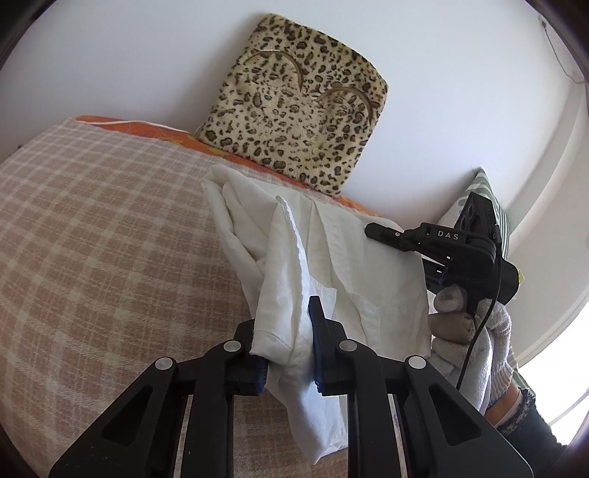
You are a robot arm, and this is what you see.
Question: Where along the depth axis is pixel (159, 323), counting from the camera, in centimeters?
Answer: roughly 15 cm

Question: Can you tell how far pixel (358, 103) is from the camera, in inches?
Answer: roughly 17 in

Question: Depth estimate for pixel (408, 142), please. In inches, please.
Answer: roughly 23 in

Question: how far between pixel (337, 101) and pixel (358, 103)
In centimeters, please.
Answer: roughly 5 cm

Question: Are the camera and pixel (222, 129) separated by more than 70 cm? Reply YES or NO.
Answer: NO

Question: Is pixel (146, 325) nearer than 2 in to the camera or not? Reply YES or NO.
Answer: NO

